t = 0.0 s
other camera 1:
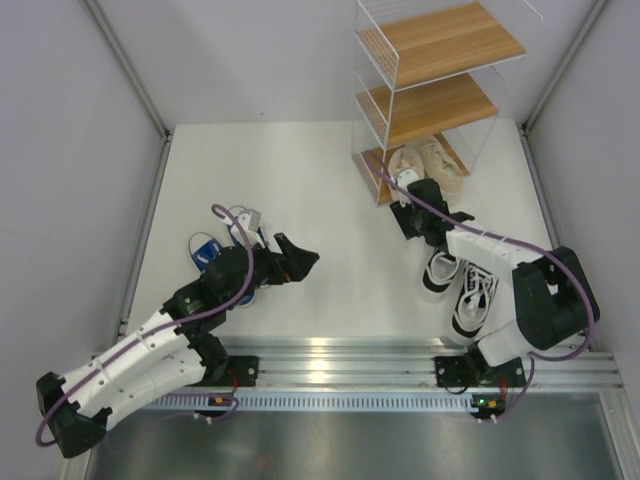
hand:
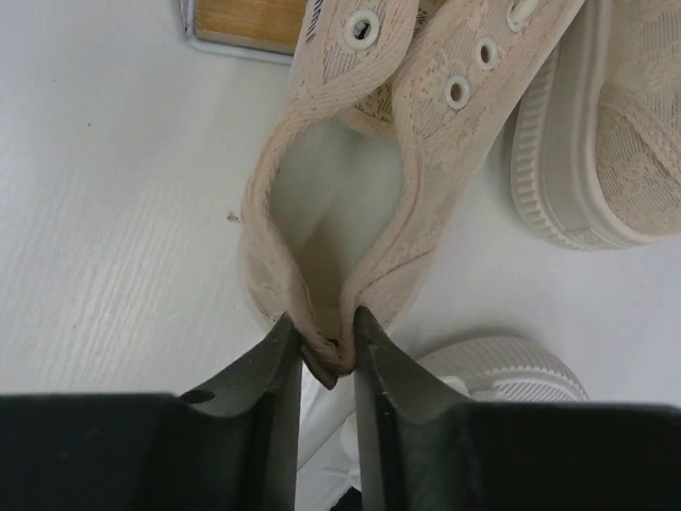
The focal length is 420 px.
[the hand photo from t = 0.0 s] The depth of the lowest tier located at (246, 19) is 17.0 cm.
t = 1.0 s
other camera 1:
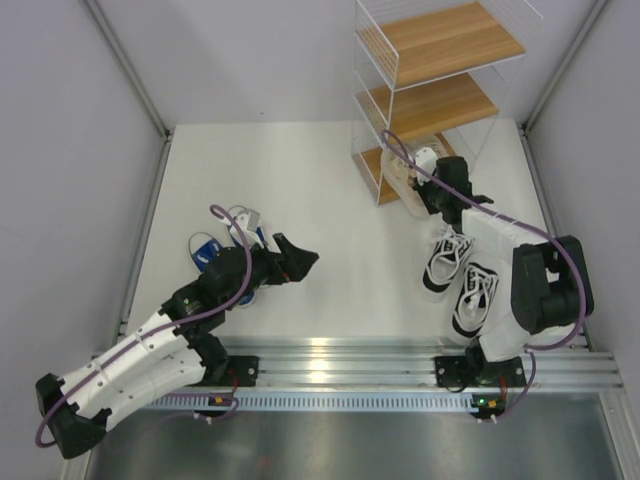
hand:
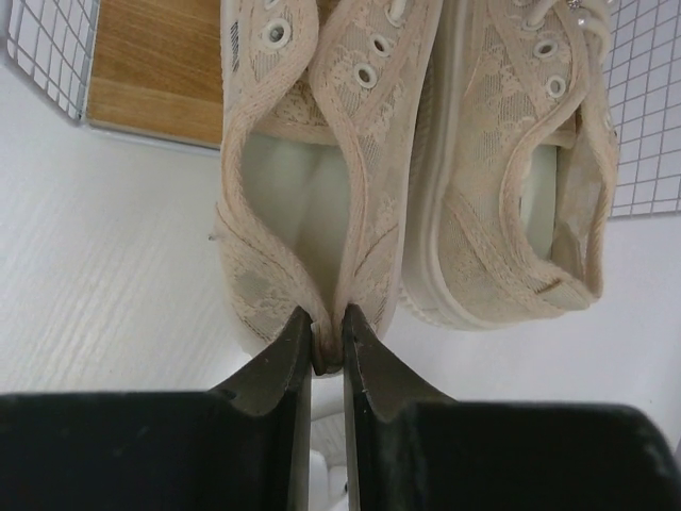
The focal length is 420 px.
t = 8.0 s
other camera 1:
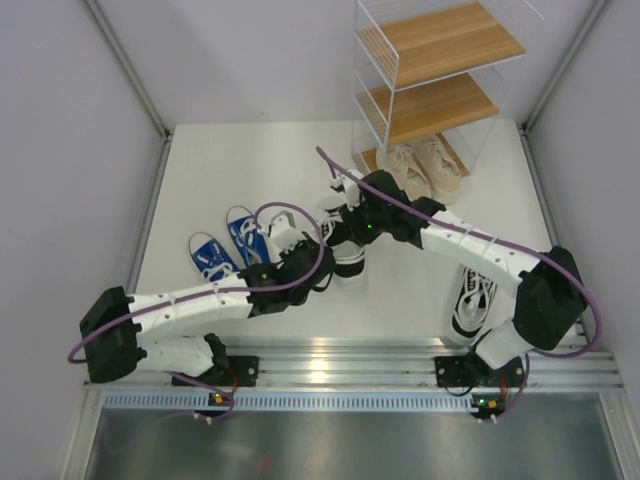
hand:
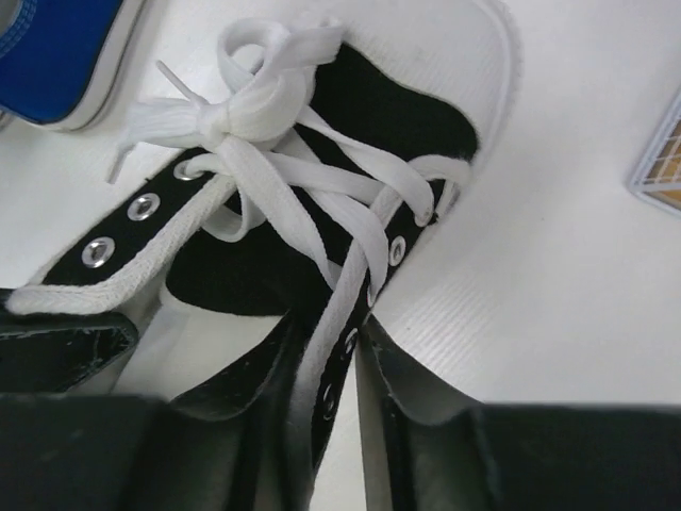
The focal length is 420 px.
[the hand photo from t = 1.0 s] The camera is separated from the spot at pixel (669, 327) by 31.5 cm.
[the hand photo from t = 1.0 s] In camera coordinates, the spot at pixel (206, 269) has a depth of 21.4 cm.
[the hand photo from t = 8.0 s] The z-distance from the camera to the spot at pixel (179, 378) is 29.3 cm.
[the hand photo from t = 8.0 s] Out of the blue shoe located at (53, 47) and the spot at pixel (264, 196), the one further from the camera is the blue shoe located at (53, 47).
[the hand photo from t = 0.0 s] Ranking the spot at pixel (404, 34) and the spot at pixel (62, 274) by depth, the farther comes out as the spot at pixel (62, 274).
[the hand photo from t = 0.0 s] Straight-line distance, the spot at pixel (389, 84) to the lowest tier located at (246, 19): 8.3 cm.
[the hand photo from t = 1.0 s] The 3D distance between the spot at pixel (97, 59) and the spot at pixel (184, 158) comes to 5.5 cm.
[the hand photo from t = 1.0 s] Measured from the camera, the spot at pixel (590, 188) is 18.3 cm away.
